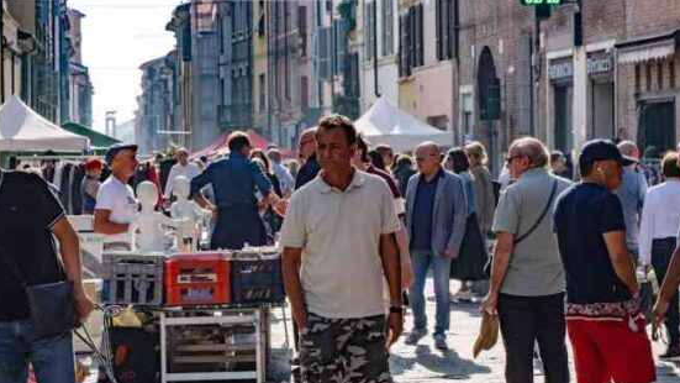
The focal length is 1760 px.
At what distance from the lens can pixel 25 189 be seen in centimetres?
795

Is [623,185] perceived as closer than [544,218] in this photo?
No

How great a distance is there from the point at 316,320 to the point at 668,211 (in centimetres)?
512

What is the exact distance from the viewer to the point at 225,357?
11693 mm

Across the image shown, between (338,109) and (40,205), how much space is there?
154 feet

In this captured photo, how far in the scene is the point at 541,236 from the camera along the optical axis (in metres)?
9.43

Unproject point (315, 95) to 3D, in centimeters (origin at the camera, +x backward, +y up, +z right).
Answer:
(-6469, 352, -91)

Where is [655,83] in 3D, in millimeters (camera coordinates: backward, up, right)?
(-26813, 1646, 4817)

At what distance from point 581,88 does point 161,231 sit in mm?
18901

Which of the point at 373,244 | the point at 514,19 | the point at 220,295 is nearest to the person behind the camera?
the point at 373,244

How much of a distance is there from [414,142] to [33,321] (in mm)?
20364

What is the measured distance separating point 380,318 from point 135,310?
4.02m

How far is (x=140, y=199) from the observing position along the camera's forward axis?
12.7 metres

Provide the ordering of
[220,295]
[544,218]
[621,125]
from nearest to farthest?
1. [544,218]
2. [220,295]
3. [621,125]

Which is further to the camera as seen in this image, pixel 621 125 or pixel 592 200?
pixel 621 125

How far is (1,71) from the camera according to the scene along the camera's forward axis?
41.2 metres

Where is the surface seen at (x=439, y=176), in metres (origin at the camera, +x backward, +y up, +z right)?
(-14.44, 0.13, 0.82)

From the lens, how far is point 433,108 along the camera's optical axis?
43477 millimetres

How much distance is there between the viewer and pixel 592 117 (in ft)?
99.0

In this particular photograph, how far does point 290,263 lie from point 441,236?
6.53 metres

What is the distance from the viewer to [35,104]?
55.5 m

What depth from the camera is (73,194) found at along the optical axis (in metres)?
31.0

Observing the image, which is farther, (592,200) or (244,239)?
(244,239)
